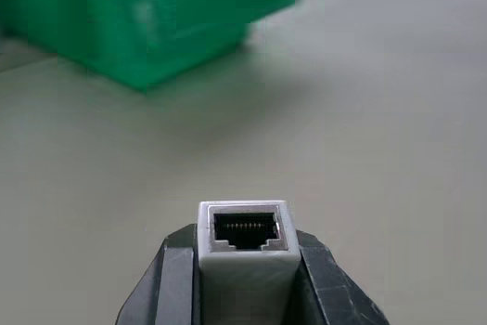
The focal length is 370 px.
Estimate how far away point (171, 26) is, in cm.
17.7
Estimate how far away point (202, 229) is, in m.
0.077
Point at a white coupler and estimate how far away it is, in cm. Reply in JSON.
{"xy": [245, 240], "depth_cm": 8.3}
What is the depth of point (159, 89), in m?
0.201
